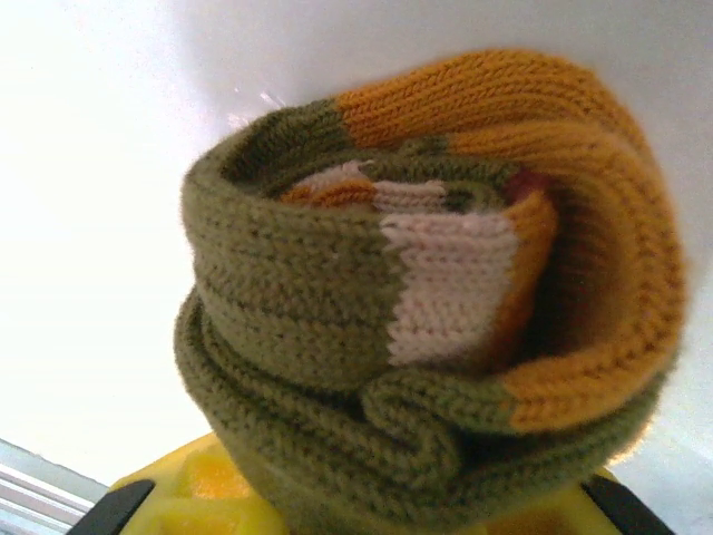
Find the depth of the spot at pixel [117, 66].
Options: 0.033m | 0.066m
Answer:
0.066m
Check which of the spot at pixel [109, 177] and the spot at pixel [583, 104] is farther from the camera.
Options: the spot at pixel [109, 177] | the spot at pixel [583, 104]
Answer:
the spot at pixel [109, 177]
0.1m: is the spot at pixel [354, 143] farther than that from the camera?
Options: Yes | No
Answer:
No
